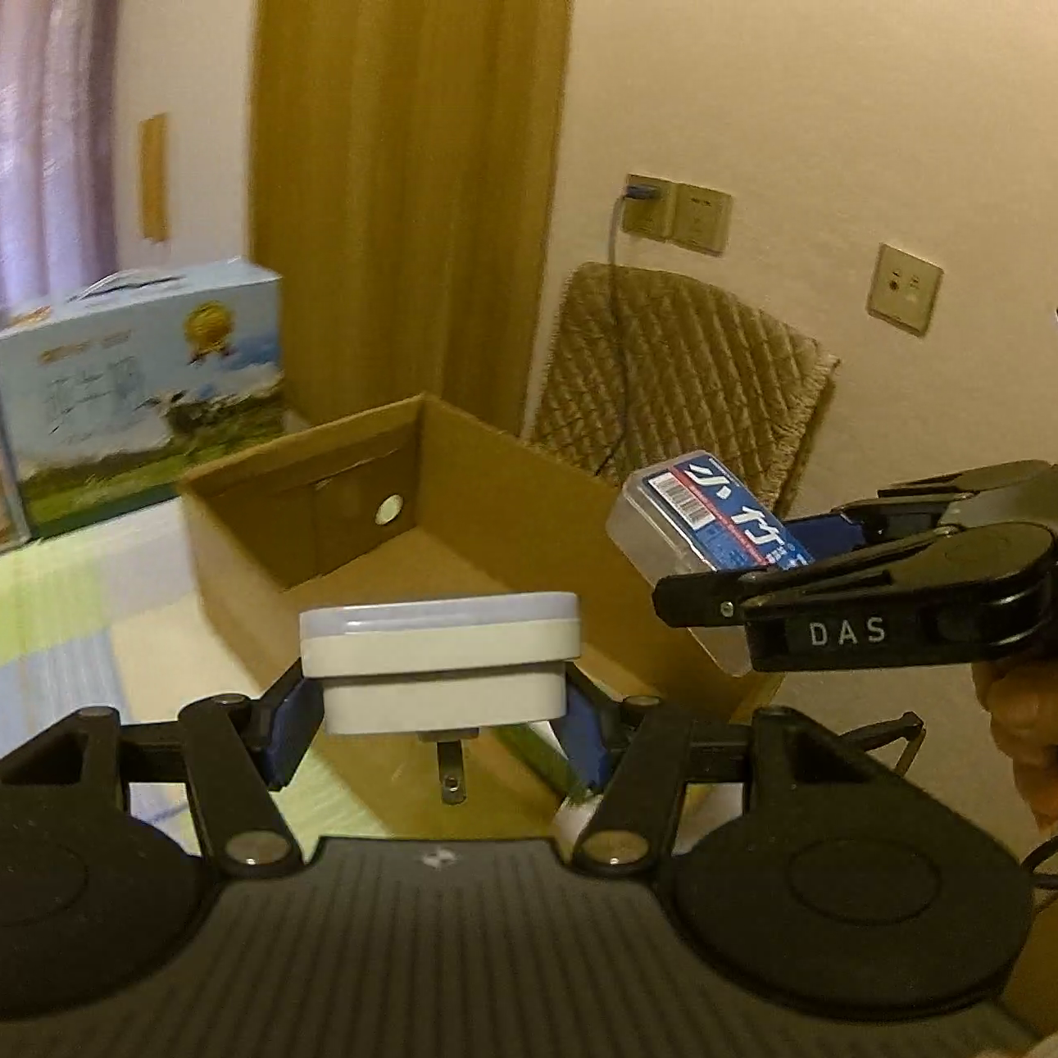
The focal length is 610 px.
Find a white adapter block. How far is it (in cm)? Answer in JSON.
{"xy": [481, 660], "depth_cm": 12.4}
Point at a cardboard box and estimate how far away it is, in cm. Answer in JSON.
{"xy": [148, 375], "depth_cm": 50.8}
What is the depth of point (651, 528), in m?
0.24
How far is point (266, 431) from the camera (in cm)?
62.4
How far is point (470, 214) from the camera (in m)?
0.83
